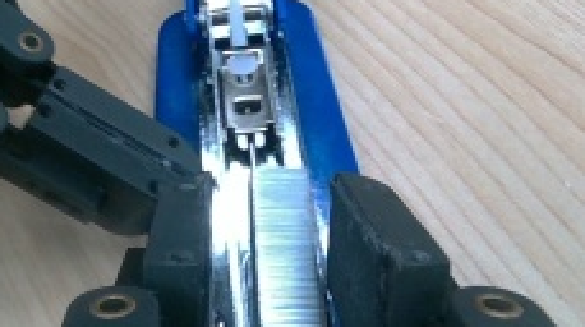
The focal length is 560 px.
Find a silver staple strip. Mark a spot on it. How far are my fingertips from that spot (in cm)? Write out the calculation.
Where the fingertips would meet: at (272, 223), depth: about 11.2 cm
Silver staple strip: at (284, 220), depth: about 10.0 cm
Ahead = object depth - fingertip depth = 10.0 - 11.2 = -1.2 cm
Right of the fingertips: about 0.1 cm
Down from the fingertips: about -0.1 cm
Total distance = sqrt(ahead^2 + right^2 + down^2) = sqrt((-1.2)^2 + 0.1^2 + (-0.1)^2) = 1.2 cm
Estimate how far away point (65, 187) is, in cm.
11.6
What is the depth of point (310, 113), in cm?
15.0
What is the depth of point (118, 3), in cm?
19.2
